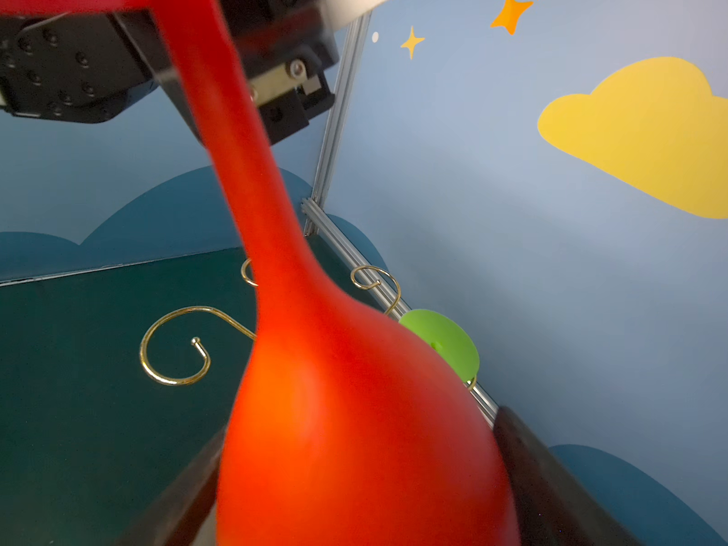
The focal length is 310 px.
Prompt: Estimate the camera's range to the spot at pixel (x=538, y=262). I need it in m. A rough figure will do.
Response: 0.50 m.

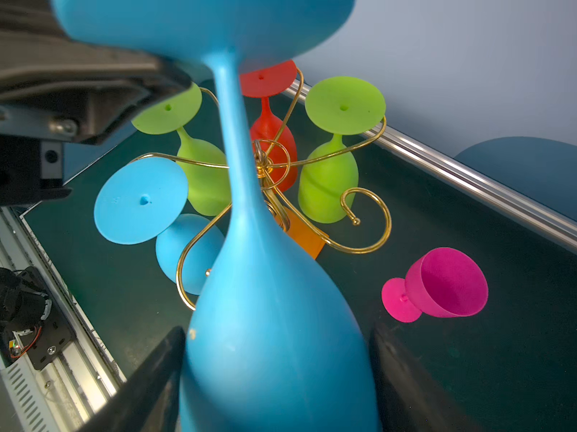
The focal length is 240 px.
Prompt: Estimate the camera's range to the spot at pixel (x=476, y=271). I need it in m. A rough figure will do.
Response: 0.35 m.

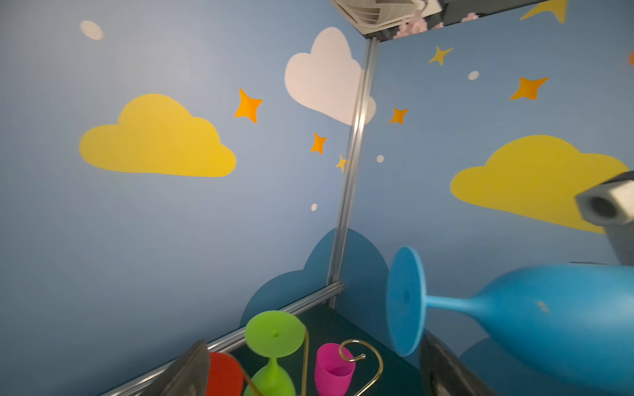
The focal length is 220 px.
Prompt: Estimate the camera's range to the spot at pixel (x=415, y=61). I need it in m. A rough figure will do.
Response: 0.65 m.

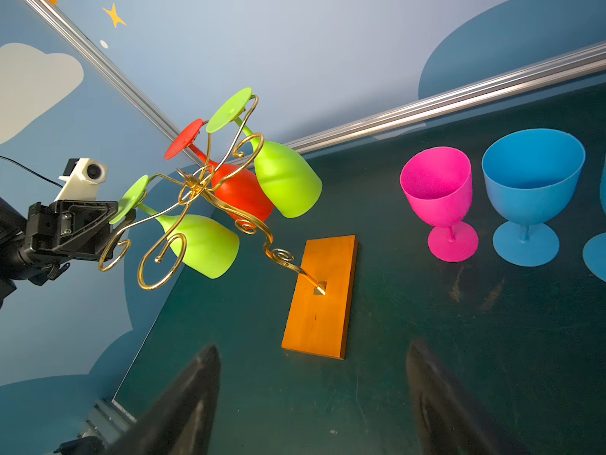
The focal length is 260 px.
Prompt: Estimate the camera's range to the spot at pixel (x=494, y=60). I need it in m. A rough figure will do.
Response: 0.45 m.

